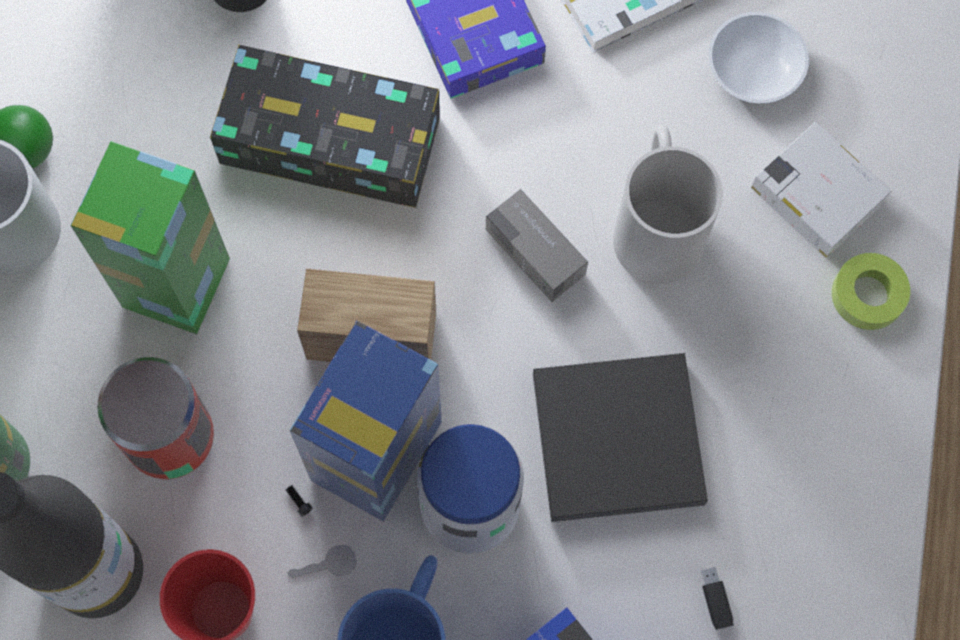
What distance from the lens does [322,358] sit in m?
1.376

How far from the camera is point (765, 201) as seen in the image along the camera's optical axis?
143.0cm

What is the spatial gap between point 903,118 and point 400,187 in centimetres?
44.8

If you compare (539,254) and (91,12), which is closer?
(539,254)

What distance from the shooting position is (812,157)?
4.641ft

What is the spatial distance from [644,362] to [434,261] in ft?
0.653

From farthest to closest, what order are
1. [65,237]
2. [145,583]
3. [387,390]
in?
[65,237] → [145,583] → [387,390]

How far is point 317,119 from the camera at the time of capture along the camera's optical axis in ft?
4.550

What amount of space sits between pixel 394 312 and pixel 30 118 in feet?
1.179

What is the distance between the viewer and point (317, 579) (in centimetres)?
133.0

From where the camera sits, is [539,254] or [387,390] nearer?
[387,390]

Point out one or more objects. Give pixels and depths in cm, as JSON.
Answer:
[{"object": "bottle", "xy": [66, 546], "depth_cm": 113.0}, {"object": "box", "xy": [369, 420], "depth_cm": 119.1}]

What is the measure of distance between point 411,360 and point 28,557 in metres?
0.299

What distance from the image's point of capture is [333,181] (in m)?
1.412

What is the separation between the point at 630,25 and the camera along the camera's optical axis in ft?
4.801

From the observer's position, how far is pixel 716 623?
51.69 inches

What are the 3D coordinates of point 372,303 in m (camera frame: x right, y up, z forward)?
(-0.085, 0.013, 1.314)

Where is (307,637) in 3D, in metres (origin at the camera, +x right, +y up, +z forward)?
(-0.137, -0.252, 1.316)
